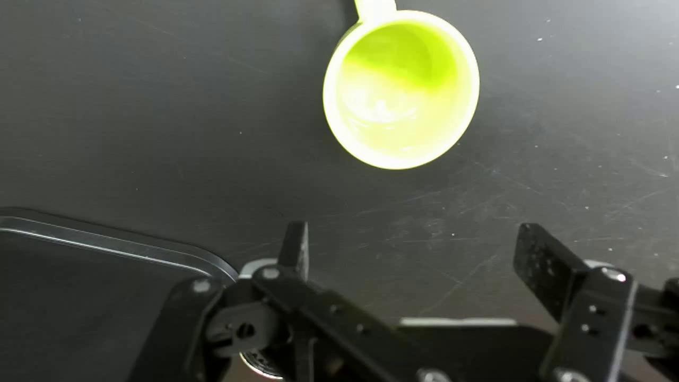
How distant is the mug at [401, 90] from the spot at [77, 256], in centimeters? The distance is about 31.8cm.
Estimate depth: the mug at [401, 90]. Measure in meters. Looks like 0.304m.
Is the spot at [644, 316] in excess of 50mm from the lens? Yes.
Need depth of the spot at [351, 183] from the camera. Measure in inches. Estimated at 13.4in.
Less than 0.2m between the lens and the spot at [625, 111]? No.
